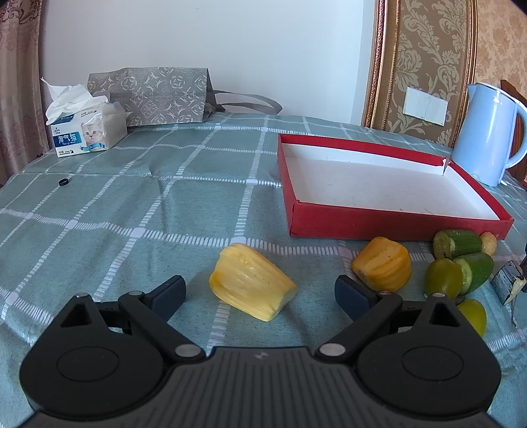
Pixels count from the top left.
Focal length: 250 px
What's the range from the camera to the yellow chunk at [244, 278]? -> about 0.137 m
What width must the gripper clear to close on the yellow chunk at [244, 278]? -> about 0.047 m
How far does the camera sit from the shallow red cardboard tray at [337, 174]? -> about 0.308 m
